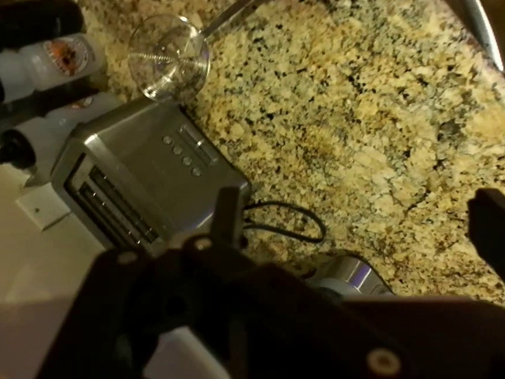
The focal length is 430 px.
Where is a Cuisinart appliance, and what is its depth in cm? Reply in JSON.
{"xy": [140, 174], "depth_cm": 63.1}
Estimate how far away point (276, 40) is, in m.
0.624
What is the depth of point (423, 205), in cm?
63.6
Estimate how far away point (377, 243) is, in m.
0.707
